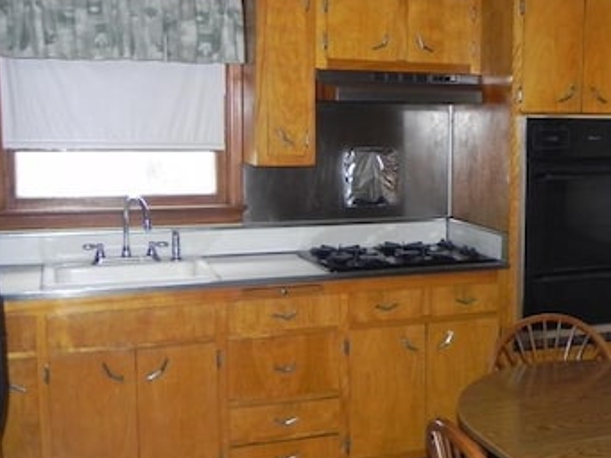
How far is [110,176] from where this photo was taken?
3.86 m

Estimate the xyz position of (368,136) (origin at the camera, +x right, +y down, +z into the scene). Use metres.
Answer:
(0.30, -0.43, 4.08)

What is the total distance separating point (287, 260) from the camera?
12.8 ft

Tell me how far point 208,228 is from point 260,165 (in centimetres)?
38

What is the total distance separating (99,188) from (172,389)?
982mm

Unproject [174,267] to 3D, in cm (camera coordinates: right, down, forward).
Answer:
(-55, 16, 376)

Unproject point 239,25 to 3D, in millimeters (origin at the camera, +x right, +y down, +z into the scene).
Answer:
(-276, -864, 3759)

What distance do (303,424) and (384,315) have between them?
0.55 metres

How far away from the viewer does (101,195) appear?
3846 millimetres

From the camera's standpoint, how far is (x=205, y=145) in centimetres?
391

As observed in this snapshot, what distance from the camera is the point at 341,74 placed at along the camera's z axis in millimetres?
3731

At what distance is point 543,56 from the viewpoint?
3.68m

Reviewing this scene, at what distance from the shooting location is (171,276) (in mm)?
3761

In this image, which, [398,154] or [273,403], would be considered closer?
[273,403]

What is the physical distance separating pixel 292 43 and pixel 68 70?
93cm

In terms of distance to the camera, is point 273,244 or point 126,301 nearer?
point 126,301

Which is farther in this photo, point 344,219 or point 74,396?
point 344,219

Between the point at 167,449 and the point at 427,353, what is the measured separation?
3.68 feet

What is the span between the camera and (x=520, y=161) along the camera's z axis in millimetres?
3664

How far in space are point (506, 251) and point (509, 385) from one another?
1342mm

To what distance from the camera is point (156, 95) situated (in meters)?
3.84
